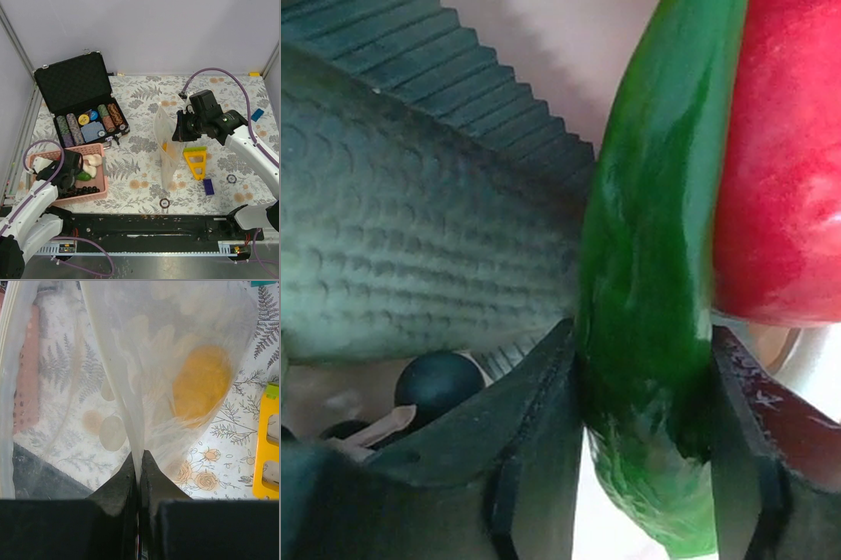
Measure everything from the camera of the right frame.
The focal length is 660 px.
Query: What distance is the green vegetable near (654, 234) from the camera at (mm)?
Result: It's about 103 millimeters away.
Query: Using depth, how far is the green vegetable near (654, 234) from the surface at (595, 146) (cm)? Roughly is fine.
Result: It comes to 6 centimeters.
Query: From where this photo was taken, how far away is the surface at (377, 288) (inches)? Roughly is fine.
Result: 5 inches, roughly.
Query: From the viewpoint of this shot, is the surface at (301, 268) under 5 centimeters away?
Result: Nope.
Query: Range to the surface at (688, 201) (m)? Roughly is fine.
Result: Close to 0.10 meters.
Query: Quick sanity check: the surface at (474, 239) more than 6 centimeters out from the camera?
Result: Yep.
